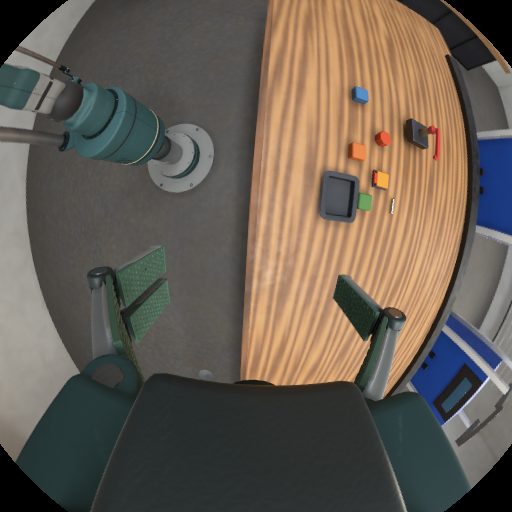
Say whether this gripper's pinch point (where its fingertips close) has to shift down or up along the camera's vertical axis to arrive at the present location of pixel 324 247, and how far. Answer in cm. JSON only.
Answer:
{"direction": "up", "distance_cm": 5.6}

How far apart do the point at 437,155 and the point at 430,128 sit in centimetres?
12.8

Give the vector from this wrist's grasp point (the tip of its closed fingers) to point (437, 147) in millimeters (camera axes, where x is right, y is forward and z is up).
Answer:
(661, 211, 417)

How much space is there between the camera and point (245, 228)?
145.4cm

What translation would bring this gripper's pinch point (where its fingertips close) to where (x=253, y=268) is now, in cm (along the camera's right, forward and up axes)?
(-0.5, 52.3, -2.1)

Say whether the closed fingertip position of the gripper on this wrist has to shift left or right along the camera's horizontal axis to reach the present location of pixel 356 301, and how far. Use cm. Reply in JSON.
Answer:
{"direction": "right", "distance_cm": 8.4}

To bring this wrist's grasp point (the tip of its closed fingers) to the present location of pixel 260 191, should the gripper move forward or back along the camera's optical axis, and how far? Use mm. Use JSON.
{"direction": "forward", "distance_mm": 442}

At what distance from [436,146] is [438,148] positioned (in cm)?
1.1

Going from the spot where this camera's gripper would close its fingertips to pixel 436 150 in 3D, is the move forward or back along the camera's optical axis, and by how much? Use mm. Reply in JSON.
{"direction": "forward", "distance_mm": 218}

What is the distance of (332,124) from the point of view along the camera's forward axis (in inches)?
21.22

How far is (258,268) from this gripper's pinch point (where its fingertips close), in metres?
0.52

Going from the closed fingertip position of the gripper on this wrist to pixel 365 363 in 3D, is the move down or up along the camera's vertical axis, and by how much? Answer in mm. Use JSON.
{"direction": "down", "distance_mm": 29}

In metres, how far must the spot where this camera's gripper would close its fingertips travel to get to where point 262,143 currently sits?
0.56

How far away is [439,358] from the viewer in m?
1.05

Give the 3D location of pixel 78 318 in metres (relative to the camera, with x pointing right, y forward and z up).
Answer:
(-2.503, 1.768, -0.881)

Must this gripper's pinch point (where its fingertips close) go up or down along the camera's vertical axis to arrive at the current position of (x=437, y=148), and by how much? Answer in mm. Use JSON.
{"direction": "up", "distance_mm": 413}

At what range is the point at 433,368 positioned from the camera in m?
1.08

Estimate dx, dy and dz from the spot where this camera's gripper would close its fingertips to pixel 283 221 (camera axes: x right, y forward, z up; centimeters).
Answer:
(9.9, 47.3, 14.3)

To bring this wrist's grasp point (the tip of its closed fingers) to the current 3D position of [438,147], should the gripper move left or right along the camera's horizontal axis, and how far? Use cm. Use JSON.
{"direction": "right", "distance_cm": 66.5}
